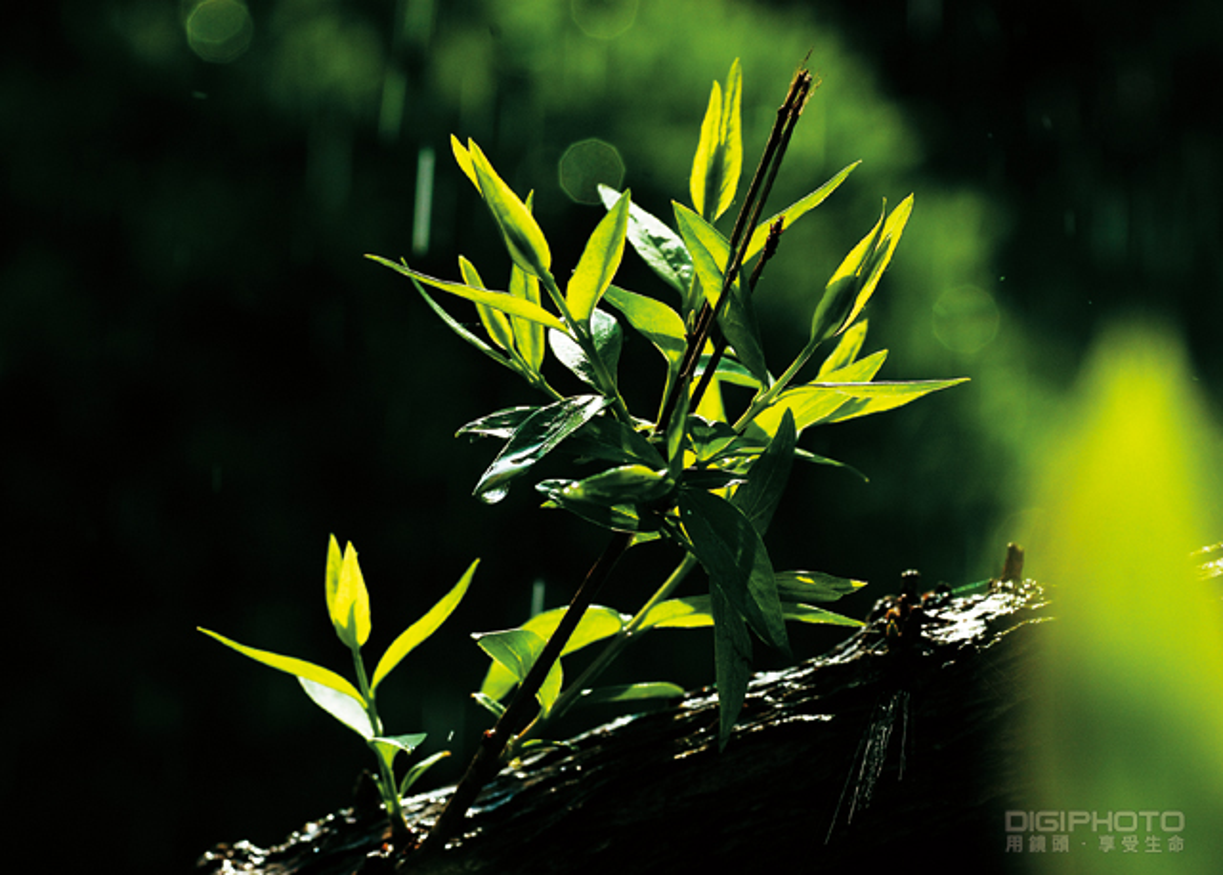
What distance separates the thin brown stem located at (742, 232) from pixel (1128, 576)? about 6.4 in
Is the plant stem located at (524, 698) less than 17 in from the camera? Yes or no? yes
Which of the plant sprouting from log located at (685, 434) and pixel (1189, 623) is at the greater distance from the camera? pixel (1189, 623)
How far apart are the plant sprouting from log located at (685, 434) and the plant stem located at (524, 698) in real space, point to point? about 3.1 in
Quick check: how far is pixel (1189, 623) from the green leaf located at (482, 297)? about 8.7 in
